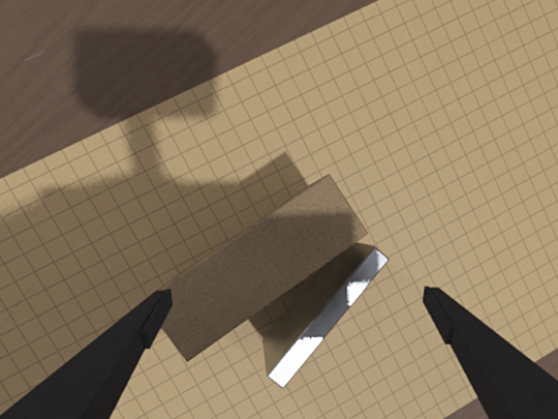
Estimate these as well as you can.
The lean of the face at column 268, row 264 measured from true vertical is 90 degrees.
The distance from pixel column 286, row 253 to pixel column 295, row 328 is 4.7 cm.
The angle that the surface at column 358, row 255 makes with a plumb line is 0 degrees.
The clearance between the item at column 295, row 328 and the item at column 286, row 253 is 0.8 cm.
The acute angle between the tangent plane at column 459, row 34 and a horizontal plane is 0 degrees.
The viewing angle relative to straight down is 4 degrees.
